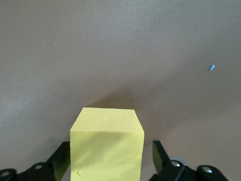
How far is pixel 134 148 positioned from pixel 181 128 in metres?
0.091

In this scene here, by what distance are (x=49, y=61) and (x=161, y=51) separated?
0.126m

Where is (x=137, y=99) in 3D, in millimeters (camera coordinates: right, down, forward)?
(19, 10, 176)

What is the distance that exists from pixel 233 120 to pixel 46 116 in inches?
9.37

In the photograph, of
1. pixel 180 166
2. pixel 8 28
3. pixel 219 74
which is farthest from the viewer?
pixel 219 74

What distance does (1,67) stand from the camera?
15.9 cm

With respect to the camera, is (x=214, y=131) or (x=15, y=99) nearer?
(x=15, y=99)

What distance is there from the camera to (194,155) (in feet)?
0.646

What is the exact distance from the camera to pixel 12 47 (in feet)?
0.511

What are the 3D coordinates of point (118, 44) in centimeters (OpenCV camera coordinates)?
(-0.3, -5.2, 16.2)

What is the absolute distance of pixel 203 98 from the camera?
0.594ft

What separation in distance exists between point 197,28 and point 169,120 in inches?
4.41

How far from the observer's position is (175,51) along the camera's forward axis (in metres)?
0.168

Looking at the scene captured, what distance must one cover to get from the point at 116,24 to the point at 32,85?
0.383 feet

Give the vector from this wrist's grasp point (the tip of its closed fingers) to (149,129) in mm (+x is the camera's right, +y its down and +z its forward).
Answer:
(47, -12, 21)

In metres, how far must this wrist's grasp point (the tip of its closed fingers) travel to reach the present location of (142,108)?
0.055

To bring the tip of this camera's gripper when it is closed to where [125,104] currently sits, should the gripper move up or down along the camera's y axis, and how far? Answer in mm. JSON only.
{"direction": "up", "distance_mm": 43}

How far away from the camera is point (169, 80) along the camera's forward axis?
17.4 cm

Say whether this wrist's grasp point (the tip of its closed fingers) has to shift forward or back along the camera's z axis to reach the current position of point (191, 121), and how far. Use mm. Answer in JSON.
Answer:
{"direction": "forward", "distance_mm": 23}

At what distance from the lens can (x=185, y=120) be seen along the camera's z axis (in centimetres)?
18.6

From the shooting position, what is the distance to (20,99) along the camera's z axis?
16.7cm

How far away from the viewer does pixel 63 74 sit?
165 millimetres

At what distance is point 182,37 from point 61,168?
182mm

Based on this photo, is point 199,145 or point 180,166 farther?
point 199,145

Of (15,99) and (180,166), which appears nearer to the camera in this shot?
(180,166)

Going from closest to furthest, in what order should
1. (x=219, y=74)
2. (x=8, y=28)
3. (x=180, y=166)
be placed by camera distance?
(x=180, y=166)
(x=8, y=28)
(x=219, y=74)

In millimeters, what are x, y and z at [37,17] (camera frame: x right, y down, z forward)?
(-88, -78, 151)
